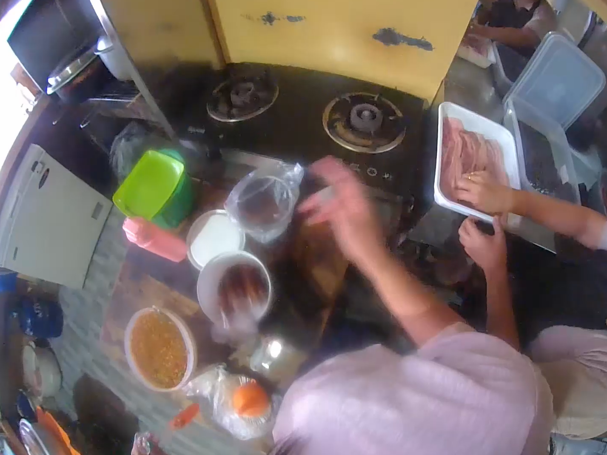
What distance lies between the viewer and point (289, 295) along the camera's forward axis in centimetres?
62.6

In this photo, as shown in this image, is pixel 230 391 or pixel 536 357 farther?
pixel 230 391

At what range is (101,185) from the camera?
1.383m

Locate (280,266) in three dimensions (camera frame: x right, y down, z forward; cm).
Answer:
(-5.8, 9.7, 65.1)

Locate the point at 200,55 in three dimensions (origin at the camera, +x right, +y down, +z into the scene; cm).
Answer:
(-44.1, -70.7, 85.0)

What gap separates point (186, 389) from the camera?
0.509 m

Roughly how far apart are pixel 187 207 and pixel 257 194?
287 mm

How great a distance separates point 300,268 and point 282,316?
12.8 centimetres

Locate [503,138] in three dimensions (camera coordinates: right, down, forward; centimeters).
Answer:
(53.3, -24.7, 52.4)

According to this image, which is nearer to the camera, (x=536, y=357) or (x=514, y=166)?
(x=536, y=357)

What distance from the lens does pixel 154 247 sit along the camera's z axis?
547 millimetres

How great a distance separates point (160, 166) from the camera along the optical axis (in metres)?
0.590

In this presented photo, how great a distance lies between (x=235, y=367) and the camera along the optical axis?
21.95 inches

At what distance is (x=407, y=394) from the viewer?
182 millimetres

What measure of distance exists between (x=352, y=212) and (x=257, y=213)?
300 mm

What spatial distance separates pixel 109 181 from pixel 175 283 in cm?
123.1

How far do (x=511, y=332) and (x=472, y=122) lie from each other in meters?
0.531

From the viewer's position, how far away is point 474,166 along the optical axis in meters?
0.509

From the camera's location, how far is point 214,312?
542 mm

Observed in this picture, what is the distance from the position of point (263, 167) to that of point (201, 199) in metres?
0.263
